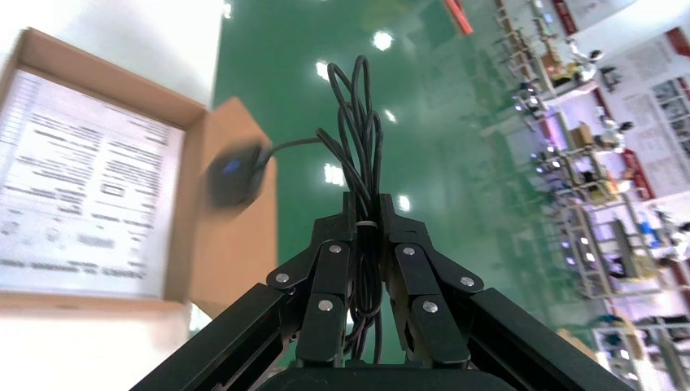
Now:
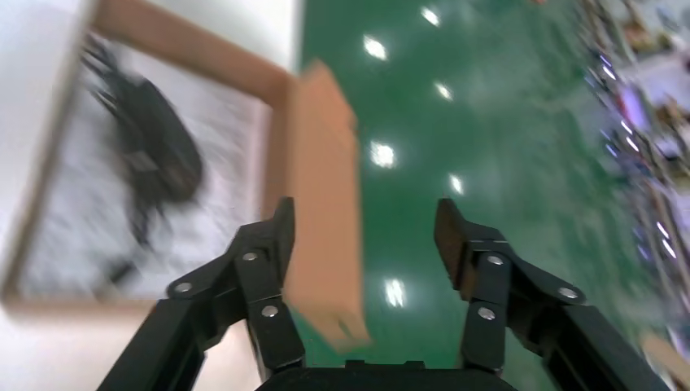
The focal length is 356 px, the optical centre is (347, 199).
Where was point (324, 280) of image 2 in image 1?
[234, 282]
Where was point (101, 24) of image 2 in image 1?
[28, 61]
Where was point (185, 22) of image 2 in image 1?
[103, 62]
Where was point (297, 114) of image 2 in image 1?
[209, 139]
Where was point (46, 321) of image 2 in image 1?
out of view
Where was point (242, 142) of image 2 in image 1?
[158, 163]
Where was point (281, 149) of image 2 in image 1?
[193, 169]
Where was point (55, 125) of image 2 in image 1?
out of view
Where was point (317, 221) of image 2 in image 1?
[228, 231]
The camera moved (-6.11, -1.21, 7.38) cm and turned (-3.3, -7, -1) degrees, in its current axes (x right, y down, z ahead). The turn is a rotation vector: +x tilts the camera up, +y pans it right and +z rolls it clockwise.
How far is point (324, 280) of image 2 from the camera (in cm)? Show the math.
Match in image 1: (234, 282)
Lens distortion: small
With the camera's turn undone = (234, 282) rotated by (3.3, 7, 1) degrees = (280, 257)
Shift in x = 280 - 324 = -44 px
Pixels from centre = 280 - 347 = -67 px
Depth = (focal length * move right - pixels from centre * move ahead) / shift = (356 * (-6.11) - (-67) * 7.38) / (-44) = (-2175.16 - (-494.46)) / (-44) = -1680.7 / (-44) = 38.2 cm
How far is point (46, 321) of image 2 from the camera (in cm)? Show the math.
Match in image 1: out of view, so can't triangulate
Depth ~ 23.5 cm
